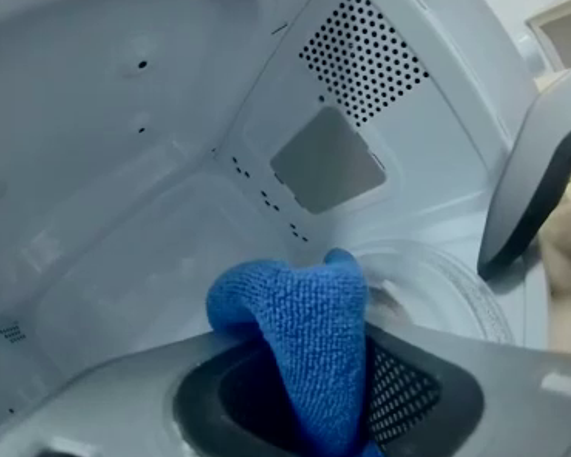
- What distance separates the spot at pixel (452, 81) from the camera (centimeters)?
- about 8.8 centimeters
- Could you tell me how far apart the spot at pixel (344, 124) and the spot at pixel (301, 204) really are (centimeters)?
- about 11.0 centimeters
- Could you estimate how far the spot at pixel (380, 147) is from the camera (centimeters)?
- about 14.5 centimeters
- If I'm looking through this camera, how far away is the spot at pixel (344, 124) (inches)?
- about 5.9 inches
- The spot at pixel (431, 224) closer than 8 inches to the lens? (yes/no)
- yes
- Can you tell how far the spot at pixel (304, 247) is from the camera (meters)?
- about 0.300 meters
